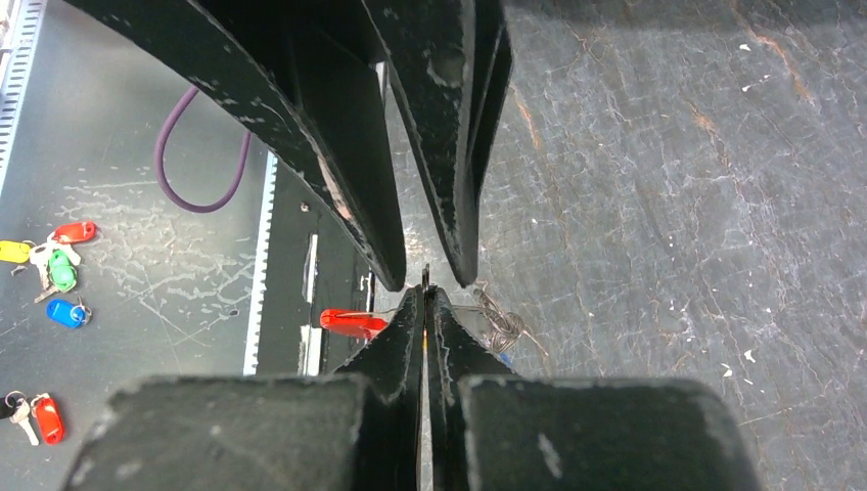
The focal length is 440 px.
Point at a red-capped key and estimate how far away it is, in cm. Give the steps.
Pixel: (74, 232)
Edge pixels: (51, 236), (96, 229)
Apparent size = √((96 − 51)² + (236 − 229)²) = 46 px
Actual size ≈ 5.4 cm
Distance from the camera = focal length × actual size / apparent size = 440 × 5.4 / 46 = 51.7 cm
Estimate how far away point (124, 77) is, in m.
0.542
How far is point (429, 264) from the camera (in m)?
0.448
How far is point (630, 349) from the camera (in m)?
0.408
